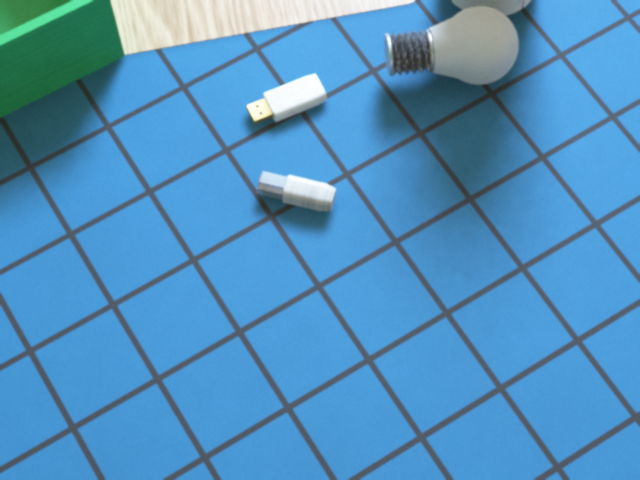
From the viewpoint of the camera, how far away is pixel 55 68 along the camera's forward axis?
2.481ft

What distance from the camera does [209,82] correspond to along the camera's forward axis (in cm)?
77.6

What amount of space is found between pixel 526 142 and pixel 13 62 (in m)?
0.298

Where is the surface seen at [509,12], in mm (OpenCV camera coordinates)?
(115, -138, 786)

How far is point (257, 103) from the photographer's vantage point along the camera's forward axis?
0.761 metres

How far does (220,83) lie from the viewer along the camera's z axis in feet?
2.545

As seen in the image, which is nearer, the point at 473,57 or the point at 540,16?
the point at 473,57

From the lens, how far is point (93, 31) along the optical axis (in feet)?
2.452

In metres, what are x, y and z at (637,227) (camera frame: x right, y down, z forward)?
(0.179, -0.007, 0.732)

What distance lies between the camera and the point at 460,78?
0.756 m

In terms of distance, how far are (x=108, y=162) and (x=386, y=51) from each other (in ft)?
0.573

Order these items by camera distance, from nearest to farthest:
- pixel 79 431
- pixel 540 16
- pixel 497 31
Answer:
pixel 79 431, pixel 497 31, pixel 540 16

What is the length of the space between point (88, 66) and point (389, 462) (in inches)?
11.67

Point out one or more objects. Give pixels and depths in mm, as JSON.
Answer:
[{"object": "bulb", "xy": [457, 47], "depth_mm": 741}]

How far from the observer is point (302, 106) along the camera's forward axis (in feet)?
2.492

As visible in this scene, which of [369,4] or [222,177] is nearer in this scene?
[222,177]

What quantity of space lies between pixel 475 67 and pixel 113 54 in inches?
8.50

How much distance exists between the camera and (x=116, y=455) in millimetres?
678
